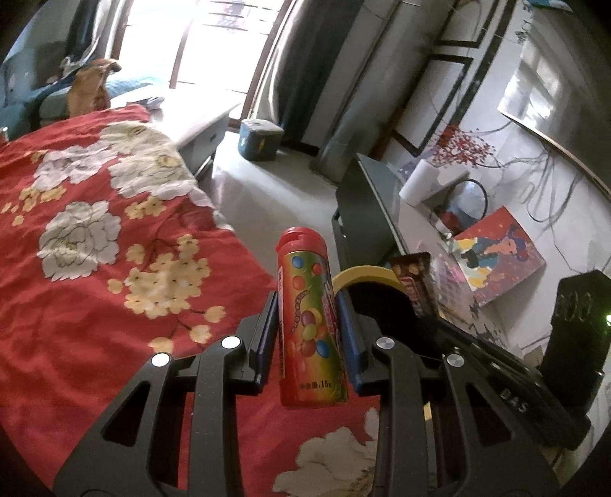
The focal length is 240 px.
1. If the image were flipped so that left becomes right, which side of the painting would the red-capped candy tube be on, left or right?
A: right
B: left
A
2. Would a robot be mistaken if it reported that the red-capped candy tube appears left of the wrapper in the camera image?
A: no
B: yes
A
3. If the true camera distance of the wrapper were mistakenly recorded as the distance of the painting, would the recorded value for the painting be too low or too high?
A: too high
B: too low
B
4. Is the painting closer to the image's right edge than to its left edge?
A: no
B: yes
B
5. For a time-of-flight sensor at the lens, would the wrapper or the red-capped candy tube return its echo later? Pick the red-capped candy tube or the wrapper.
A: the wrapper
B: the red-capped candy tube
A
